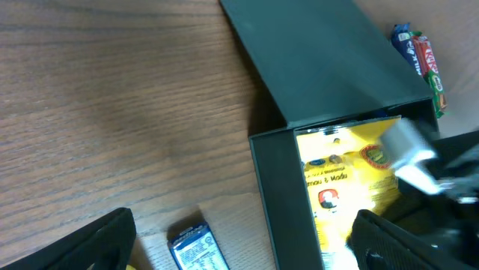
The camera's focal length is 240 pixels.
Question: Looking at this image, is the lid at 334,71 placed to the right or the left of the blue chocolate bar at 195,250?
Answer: Right.

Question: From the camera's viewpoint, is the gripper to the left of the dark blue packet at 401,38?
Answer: Yes.

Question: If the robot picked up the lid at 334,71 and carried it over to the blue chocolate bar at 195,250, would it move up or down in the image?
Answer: Down.

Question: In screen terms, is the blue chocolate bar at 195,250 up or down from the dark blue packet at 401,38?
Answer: Down.

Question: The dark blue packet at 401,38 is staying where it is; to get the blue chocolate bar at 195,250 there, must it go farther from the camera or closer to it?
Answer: Farther.

